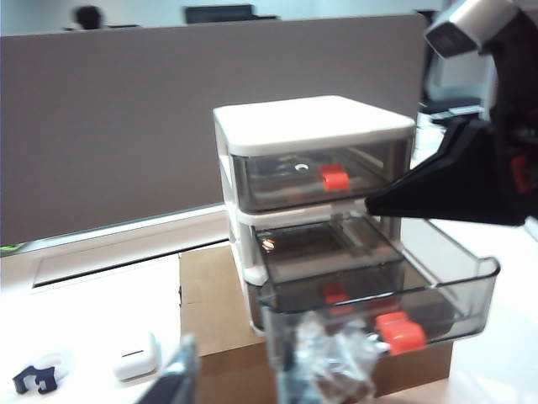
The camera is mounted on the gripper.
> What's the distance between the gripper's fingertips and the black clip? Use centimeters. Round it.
39
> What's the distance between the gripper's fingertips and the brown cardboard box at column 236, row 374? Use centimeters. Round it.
24
